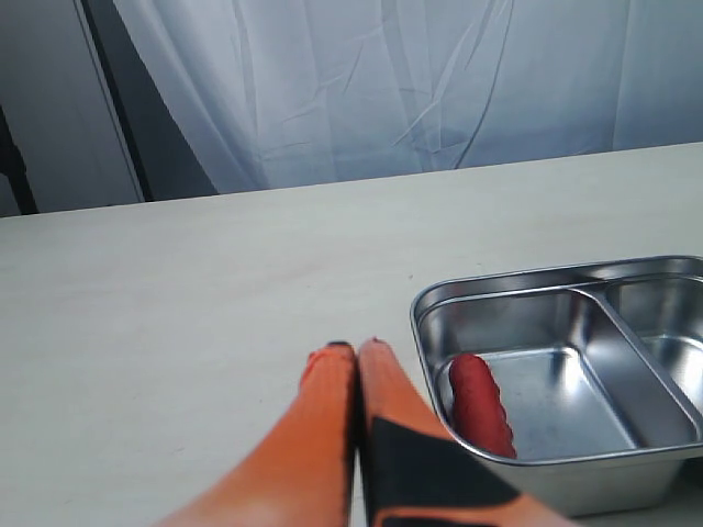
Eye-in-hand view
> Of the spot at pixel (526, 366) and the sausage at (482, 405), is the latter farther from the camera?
no
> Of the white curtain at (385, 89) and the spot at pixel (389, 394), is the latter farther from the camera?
no
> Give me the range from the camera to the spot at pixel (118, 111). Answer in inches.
36 in
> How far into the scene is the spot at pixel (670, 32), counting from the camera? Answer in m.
0.66 m
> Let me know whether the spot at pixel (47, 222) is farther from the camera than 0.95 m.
no
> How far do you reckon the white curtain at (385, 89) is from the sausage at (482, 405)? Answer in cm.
47 cm
